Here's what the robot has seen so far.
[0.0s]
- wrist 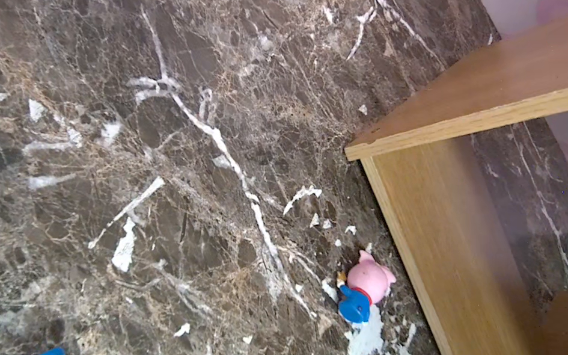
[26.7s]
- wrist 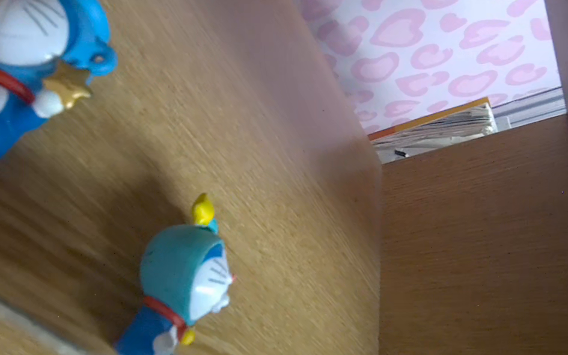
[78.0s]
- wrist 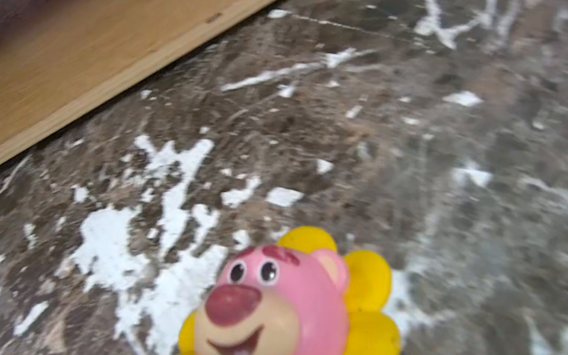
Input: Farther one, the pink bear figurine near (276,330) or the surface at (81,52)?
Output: surface at (81,52)
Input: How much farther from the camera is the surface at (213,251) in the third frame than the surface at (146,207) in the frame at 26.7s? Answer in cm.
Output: 4.2
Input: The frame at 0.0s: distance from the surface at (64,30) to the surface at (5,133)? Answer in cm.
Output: 6.4
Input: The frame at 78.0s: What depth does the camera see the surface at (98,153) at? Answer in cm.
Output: 24.1
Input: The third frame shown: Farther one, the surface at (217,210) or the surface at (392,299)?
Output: surface at (217,210)
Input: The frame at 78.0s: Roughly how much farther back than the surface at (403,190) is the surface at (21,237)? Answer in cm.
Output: 6.0
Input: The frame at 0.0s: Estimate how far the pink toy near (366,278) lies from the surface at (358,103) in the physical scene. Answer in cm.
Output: 14.4
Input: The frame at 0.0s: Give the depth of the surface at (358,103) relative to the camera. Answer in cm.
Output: 36.6
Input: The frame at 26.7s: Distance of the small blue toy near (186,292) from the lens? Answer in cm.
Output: 11.3
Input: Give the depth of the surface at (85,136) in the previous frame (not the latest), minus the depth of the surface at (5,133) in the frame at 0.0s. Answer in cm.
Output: -6.9
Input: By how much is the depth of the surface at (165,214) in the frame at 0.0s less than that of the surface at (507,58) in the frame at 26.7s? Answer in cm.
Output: 40.7
